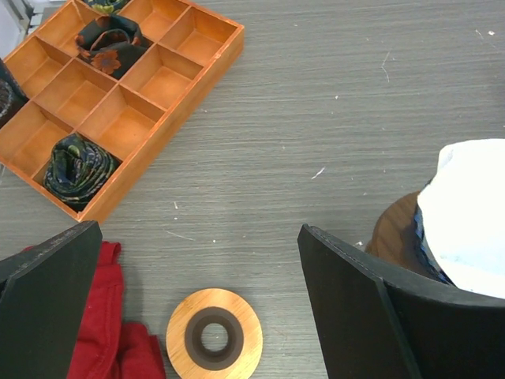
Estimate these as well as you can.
fingers to the red cloth at (117, 350) how far
Tell me briefly. -> It measures 26.5 cm.
